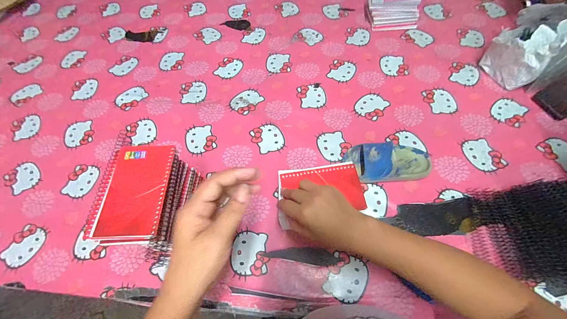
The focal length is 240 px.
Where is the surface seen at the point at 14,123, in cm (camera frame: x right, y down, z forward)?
(-70.4, -9.4, 62.4)

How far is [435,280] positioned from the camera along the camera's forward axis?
283mm

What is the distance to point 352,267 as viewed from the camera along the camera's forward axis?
431mm

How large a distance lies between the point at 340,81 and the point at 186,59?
1.506ft

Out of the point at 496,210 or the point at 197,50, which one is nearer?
the point at 496,210

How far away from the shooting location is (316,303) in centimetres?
40.5

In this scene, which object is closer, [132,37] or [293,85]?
[293,85]

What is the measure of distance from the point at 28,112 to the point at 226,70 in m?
0.541

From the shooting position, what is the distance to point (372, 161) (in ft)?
1.576

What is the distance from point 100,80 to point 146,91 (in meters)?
0.157

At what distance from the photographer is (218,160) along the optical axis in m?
0.546

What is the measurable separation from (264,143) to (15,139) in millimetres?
635

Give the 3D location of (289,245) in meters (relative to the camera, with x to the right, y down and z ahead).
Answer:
(0.011, 0.163, 0.452)

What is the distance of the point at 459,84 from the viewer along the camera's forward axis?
0.612 metres

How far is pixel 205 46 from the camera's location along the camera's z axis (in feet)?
2.405

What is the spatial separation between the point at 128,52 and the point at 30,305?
124.6 centimetres

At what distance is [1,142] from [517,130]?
1.248 m

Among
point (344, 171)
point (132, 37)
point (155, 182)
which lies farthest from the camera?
point (132, 37)

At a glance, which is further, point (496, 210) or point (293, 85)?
point (293, 85)

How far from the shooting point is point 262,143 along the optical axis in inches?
22.24

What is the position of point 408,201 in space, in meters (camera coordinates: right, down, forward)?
(0.251, 0.084, 0.481)

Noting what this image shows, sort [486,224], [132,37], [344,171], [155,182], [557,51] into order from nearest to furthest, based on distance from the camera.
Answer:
[155,182], [344,171], [486,224], [557,51], [132,37]

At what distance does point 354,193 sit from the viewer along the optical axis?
1.278 feet
